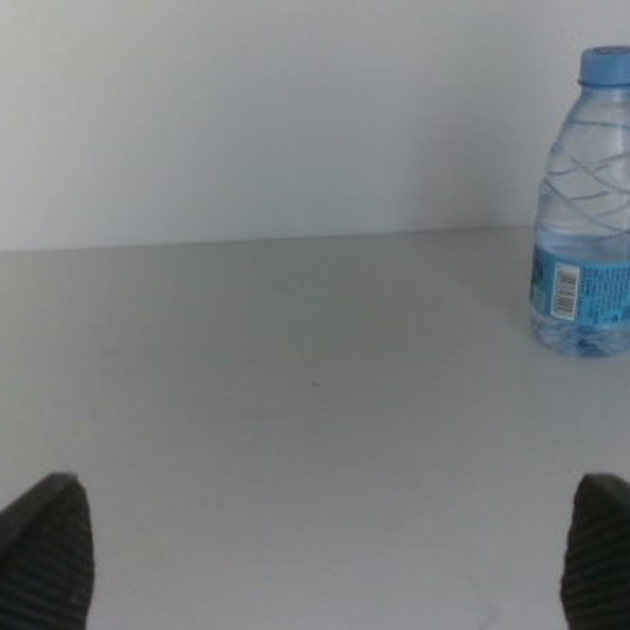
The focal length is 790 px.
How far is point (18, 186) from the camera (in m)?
0.63
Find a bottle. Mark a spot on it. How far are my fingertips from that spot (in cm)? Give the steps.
Where the fingertips would meet: pixel (327, 532), depth ≈ 11.9 cm
Bottle: pixel (599, 209), depth ≈ 40.6 cm
Forward = object depth - fingertip depth = 40.6 - 11.9 = 28.7 cm
Right of the fingertips ≈ 15.7 cm
Down from the fingertips ≈ -8.8 cm
Straight-line distance = sqrt(forward^2 + right^2 + down^2) = sqrt(28.7^2 + 15.7^2 + (-8.8)^2) = 33.9 cm
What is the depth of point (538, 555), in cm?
32.5
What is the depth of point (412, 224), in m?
0.64
